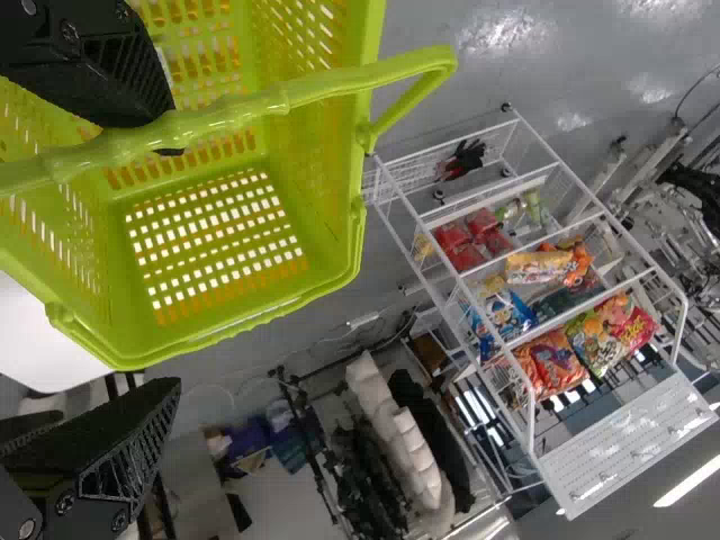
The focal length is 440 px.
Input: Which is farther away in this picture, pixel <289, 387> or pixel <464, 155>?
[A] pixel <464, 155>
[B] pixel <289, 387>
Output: [B] pixel <289, 387>
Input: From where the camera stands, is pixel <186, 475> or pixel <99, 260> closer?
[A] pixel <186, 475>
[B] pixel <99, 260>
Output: [B] pixel <99, 260>
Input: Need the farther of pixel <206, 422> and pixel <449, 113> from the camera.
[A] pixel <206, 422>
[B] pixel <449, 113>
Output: [A] pixel <206, 422>
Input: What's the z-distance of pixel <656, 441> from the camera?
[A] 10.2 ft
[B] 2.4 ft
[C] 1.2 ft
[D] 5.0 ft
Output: [D] 5.0 ft
